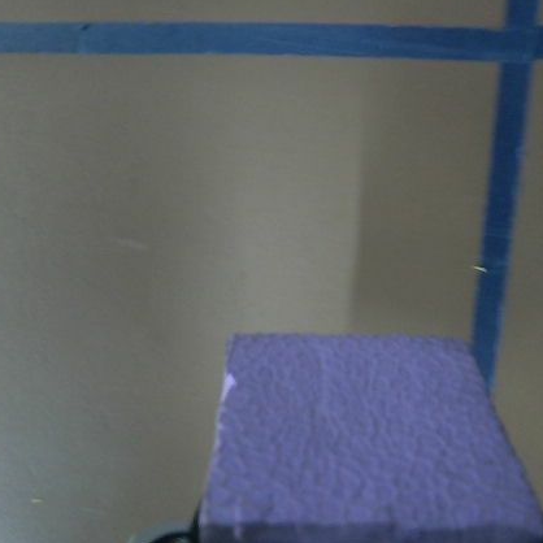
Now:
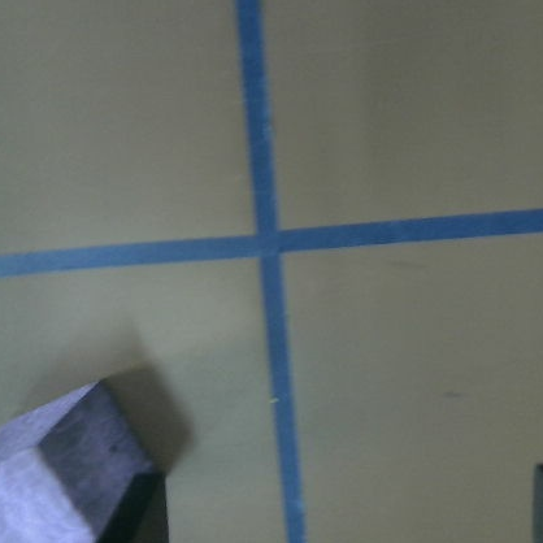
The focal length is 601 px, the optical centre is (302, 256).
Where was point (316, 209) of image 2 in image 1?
out of view
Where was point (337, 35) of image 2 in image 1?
out of view
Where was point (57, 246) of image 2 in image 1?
[216, 16]
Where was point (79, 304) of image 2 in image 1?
[232, 106]
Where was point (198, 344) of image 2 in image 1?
[384, 181]
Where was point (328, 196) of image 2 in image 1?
out of view
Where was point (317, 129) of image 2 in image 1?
out of view
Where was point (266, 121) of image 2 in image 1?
out of view
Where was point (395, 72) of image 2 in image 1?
out of view
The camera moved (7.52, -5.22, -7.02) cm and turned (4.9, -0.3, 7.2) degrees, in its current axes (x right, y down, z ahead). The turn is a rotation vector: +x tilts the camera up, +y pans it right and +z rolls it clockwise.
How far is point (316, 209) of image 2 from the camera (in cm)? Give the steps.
In image 1: out of view, so can't triangulate
Depth ≈ 25.5 cm
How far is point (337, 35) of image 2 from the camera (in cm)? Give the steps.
In image 1: out of view, so can't triangulate
Depth ≈ 23.6 cm
